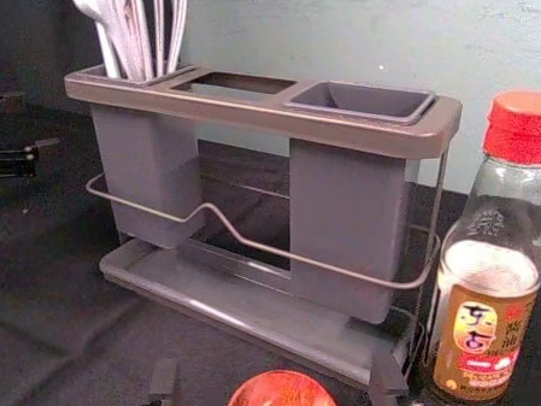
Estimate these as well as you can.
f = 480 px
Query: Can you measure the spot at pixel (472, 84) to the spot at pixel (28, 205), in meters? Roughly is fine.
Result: 0.63 metres
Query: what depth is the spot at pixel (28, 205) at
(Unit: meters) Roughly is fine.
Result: 0.48 metres
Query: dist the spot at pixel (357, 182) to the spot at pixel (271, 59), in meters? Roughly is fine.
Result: 0.68 metres
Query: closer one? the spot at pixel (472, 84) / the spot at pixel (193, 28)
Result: The spot at pixel (472, 84)
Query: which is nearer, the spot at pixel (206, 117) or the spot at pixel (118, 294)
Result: The spot at pixel (206, 117)
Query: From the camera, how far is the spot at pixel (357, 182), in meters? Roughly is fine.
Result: 0.23 metres
